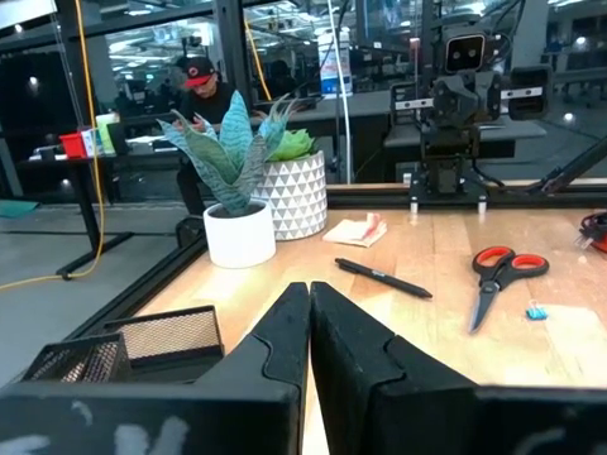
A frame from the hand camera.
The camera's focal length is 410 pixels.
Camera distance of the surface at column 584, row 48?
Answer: Around 316.3cm
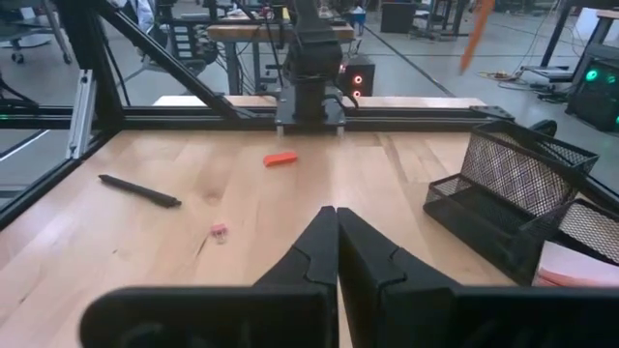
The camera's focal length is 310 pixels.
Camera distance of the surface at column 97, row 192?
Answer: Around 41.1cm
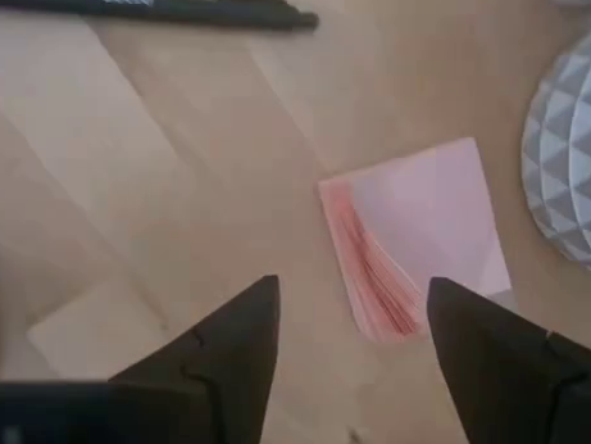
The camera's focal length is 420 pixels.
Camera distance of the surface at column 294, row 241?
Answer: Around 18.9cm
